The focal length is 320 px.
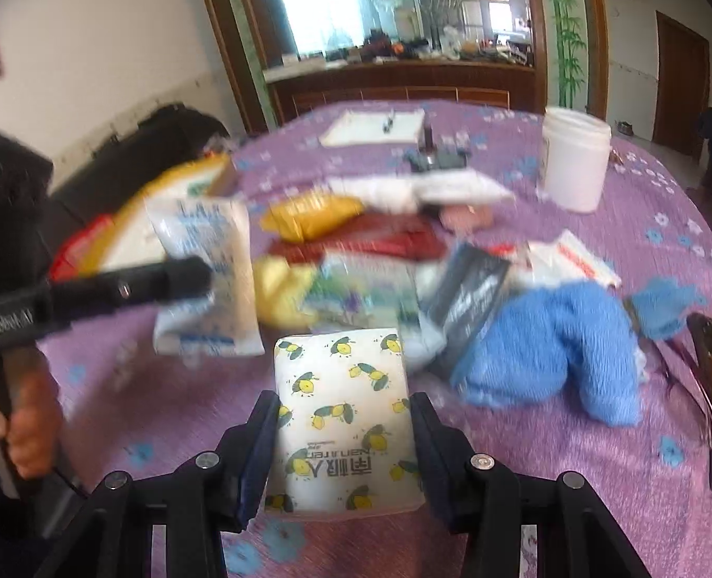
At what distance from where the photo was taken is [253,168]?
1.681 feet

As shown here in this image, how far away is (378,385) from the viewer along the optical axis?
0.113 meters

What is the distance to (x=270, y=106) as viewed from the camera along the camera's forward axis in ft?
5.248

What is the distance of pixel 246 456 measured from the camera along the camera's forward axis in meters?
0.075

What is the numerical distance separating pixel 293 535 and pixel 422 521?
0.066m

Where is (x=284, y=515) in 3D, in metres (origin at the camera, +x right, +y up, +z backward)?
(-0.023, -0.075, -0.085)

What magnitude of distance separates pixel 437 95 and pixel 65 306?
133.0 centimetres

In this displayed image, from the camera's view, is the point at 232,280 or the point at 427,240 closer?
the point at 232,280

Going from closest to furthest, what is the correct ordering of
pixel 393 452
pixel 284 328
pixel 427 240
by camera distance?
1. pixel 393 452
2. pixel 284 328
3. pixel 427 240

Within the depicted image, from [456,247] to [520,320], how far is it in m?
0.061

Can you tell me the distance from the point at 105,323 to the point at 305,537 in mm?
322

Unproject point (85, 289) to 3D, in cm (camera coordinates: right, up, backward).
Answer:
(-10.3, 0.2, -9.1)

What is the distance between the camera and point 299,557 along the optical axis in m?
0.115

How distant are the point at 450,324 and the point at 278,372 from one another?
0.100m

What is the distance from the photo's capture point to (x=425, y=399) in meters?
0.106

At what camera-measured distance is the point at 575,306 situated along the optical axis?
138 millimetres

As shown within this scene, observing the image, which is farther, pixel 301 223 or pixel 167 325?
pixel 301 223

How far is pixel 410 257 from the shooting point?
0.242m

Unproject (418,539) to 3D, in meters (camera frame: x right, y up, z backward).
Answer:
(0.032, -0.119, -0.118)

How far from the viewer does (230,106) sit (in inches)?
65.50

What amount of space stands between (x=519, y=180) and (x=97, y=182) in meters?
1.406

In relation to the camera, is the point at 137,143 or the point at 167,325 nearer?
the point at 167,325

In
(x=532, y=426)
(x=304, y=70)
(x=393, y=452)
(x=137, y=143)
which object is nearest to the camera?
(x=393, y=452)
